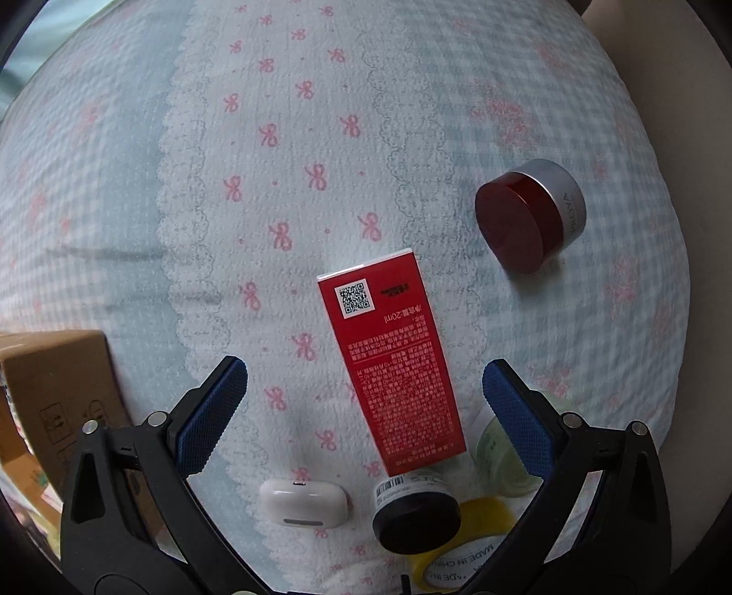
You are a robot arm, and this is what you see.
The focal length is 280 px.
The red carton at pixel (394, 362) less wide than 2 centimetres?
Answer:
no
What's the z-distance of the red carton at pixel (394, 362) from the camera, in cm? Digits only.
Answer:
11.1
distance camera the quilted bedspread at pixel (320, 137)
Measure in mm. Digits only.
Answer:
143
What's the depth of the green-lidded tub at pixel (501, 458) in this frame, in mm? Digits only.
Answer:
116
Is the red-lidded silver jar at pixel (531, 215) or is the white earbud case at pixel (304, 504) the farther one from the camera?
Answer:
white earbud case
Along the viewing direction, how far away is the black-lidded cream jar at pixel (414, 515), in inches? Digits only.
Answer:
4.3
